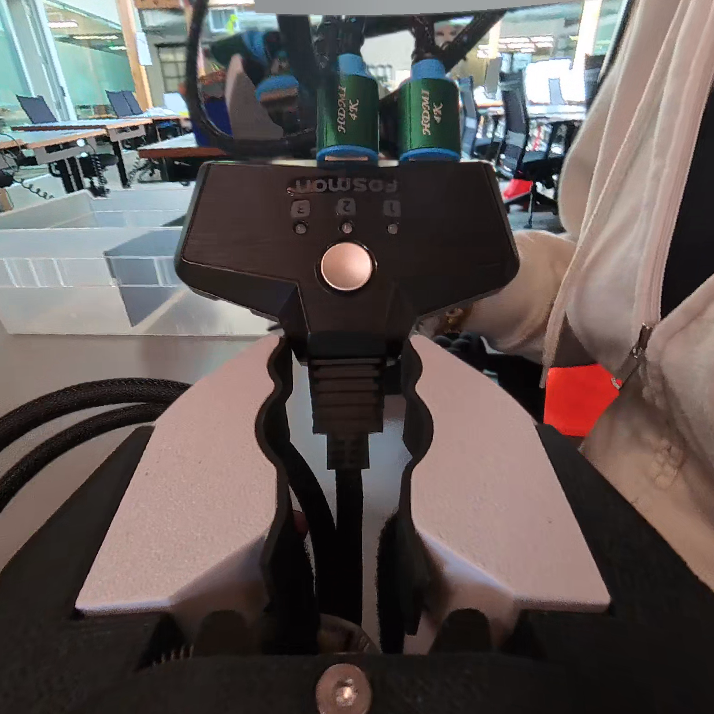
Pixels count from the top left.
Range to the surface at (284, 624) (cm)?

15.2

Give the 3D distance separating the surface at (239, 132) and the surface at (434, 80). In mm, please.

90

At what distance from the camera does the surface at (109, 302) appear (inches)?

16.4

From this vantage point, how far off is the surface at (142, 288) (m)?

0.405

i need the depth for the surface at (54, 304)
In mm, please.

422

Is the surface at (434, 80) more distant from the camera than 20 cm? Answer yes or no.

no

